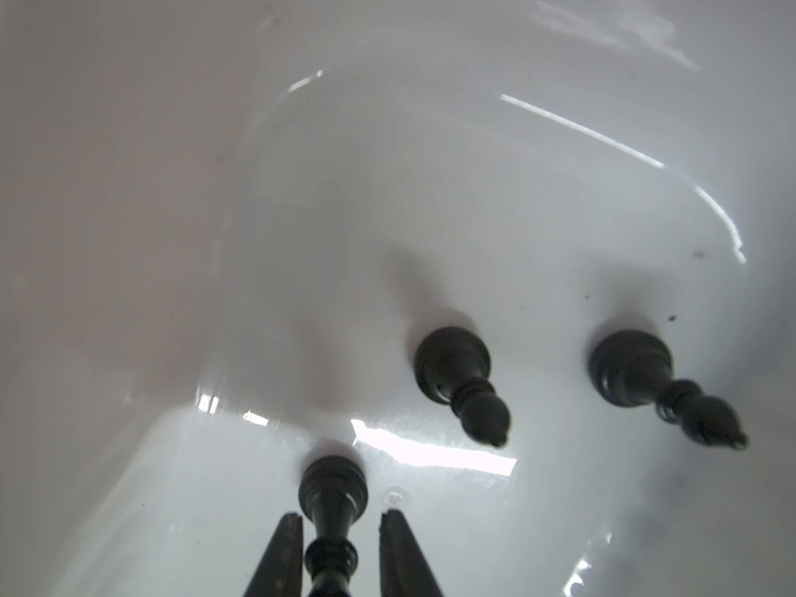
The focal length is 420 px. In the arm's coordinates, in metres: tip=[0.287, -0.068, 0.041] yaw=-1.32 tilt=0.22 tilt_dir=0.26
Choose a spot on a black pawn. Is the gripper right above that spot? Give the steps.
Black pawn: pixel (451, 359)
Where the gripper would land: (340, 542)
Offset right in the image ≈ 0.027 m
Offset up in the image ≈ 0.034 m
Image right, in the arm's axes = (cos(yaw), sin(yaw)) = (cos(-1.32), sin(-1.32)) = (0.248, -0.969)
Image up, in the arm's axes = (-sin(yaw), cos(yaw)) = (0.969, 0.248)
Move = offset right · image right + offset up · image up = 0.027 · (0.248, -0.969) + 0.034 · (0.969, 0.248) = (0.040, -0.018) m
Target = tip + move = (0.287, -0.068) + (0.040, -0.018) = (0.327, -0.086) m
Length of the move = √(0.040² + (-0.018)²) = 0.044 m
Lined up (within 0.02 m)? 0.044 ≥ 0.02, so no
